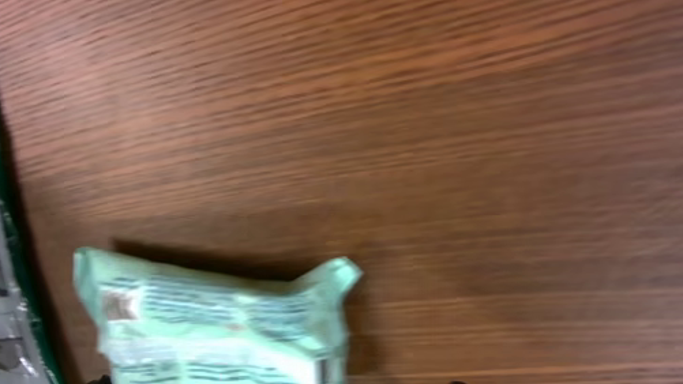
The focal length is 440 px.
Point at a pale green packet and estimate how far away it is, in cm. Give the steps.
Pixel: (220, 342)
Edge pixels: (98, 339), (346, 349)
Span in pixels = sqrt((346 - 98)**2 + (349 - 339)**2) = 248 px
Real span ~ 11.1 cm
Distance from the camera = focal length * real span / span in pixels = 440 * 11.1 / 248 = 19.7 cm
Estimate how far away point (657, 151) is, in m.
0.144
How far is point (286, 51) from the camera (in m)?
0.162
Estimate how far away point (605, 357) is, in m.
0.172
